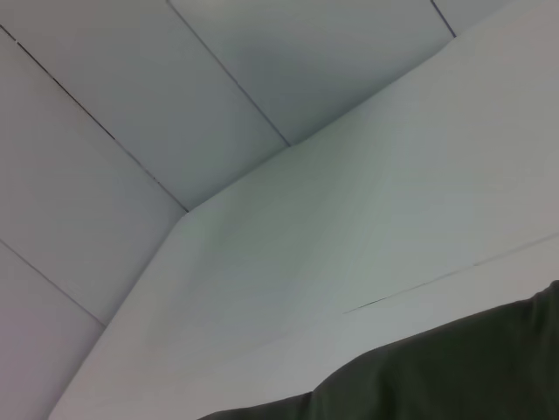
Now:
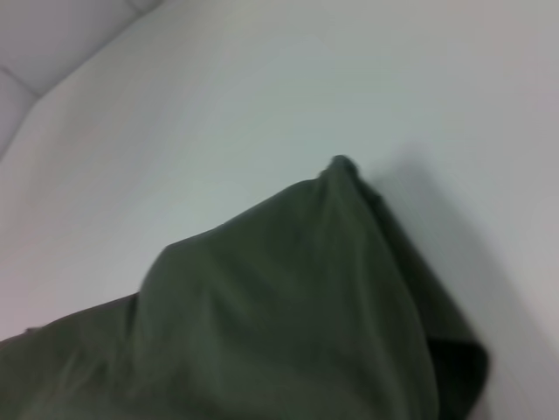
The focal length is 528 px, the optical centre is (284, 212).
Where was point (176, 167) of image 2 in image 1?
[324, 306]
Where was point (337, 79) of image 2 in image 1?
[509, 237]
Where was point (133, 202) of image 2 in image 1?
[277, 336]
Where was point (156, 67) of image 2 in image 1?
[300, 197]
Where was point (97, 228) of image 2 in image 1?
[239, 358]
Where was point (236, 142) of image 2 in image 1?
[391, 289]
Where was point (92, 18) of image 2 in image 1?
[240, 146]
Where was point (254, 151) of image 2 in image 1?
[413, 304]
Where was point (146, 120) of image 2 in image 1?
[290, 249]
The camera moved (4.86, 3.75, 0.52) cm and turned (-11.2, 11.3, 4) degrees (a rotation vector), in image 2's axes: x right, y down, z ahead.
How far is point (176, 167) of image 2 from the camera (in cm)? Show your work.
Match in image 1: (324, 306)
Lens distortion: small
Corrected for the turn = (324, 306) rotated by (11.2, -11.3, -4) degrees = (222, 202)
Parallax in x = 222 - 176 = 46 px
Pixels from centre = 222 - 284 = -62 px
Depth = (focal length * move right - pixels from centre * move ahead) / parallax = (528 * 4.86 - (-62) * 0.52) / 46 = (2566.08 - (-32.24)) / 46 = 2598.32 / 46 = 56.5 cm
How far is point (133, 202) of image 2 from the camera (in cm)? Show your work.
Match in image 1: (277, 336)
Lens distortion: small
Corrected for the turn = (277, 336) rotated by (11.2, -11.3, -4) degrees = (178, 236)
Parallax in x = 178 - 133 = 45 px
Pixels from centre = 178 - 284 = -106 px
Depth = (focal length * move right - pixels from centre * move ahead) / parallax = (528 * 4.86 - (-106) * 0.52) / 45 = (2566.08 - (-55.12)) / 45 = 2621.2 / 45 = 58.2 cm
